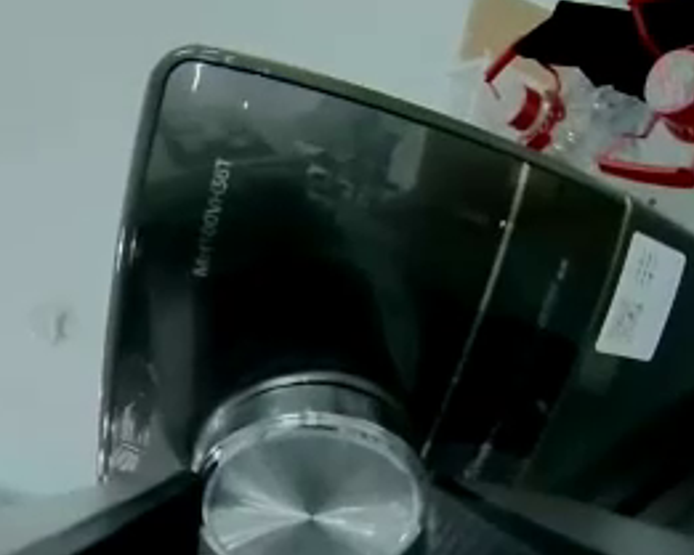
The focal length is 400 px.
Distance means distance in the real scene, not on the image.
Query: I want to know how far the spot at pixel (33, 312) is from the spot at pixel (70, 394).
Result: 24.1 cm
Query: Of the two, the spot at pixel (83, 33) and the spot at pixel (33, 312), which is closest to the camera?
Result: the spot at pixel (83, 33)
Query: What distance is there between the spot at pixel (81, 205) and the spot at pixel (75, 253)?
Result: 11.0 cm
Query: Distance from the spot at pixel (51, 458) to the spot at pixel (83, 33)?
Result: 153.7 cm
